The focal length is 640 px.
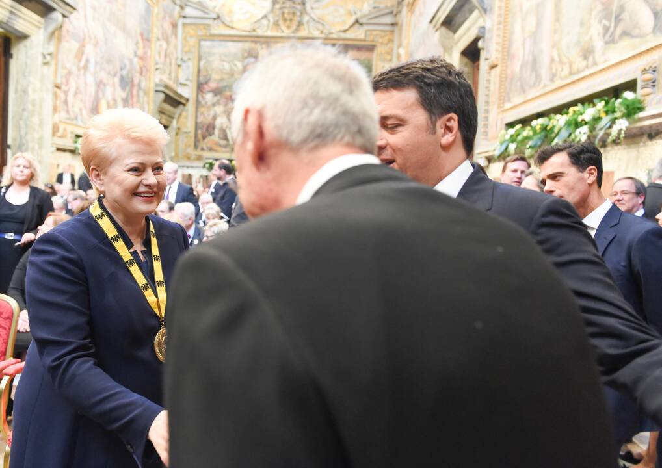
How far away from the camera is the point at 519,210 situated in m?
1.86

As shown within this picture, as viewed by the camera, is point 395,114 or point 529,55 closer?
point 395,114

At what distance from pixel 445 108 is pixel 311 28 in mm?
23895

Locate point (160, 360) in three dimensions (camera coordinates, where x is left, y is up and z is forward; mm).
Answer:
(566, -421, 2139)

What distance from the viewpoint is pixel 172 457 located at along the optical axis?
0.81m

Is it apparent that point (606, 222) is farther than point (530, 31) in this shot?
No

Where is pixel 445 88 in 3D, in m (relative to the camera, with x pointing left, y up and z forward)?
(-0.37, 0.47, 2.07)

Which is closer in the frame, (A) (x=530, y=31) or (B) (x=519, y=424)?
(B) (x=519, y=424)

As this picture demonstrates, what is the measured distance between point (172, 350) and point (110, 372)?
138 centimetres

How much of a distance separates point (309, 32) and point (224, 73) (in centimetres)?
363

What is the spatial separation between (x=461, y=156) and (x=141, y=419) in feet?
4.23

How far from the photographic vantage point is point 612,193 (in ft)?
18.3

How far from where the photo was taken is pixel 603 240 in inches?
135

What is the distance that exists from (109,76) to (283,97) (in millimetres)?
16921

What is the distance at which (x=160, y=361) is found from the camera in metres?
2.14

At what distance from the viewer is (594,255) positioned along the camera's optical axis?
178 cm

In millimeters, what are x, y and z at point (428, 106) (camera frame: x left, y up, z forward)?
(-309, 407, 2047)

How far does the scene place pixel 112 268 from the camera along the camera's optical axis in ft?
7.02

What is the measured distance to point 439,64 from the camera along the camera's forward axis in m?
2.08

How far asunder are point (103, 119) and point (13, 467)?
3.99ft

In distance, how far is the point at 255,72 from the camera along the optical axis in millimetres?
1037

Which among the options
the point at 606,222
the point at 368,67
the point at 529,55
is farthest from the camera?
the point at 368,67

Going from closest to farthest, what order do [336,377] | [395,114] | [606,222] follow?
[336,377] → [395,114] → [606,222]
